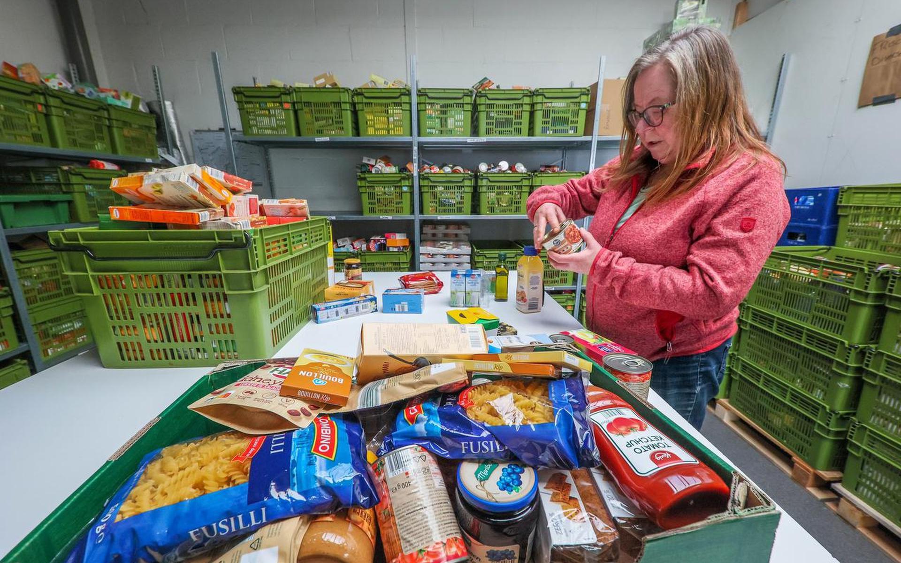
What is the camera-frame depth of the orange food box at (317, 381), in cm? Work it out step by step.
Edges: (282, 382), (349, 397)
True size across the line of sight ≈ 10.1 cm
Size in the image = √((349 - 282)² + (397 - 382)²) = 69 px
Focal length ≈ 360 px
Depth = focal length × true size / size in the image = 360 × 10.1 / 69 = 52.7 cm
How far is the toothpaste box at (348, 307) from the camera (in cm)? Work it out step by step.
Edges: (311, 315), (377, 303)
True size across the line of sight ≈ 23.0 cm
Size in the image = √((377 - 311)² + (315 - 303)²) = 67 px
Depth = focal length × true size / size in the image = 360 × 23.0 / 67 = 123.6 cm
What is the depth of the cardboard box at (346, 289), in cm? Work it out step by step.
Edges: (324, 293), (373, 285)
True size across the line of sight ≈ 18.2 cm
Size in the image = √((373 - 324)² + (293 - 285)²) = 50 px
Depth = focal length × true size / size in the image = 360 × 18.2 / 50 = 131.0 cm
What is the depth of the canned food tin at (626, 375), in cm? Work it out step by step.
Edges: (602, 357), (649, 388)
True size across the line of sight ≈ 10.4 cm
Size in the image = √((649 - 602)² + (388 - 357)²) = 56 px
Depth = focal length × true size / size in the image = 360 × 10.4 / 56 = 66.9 cm
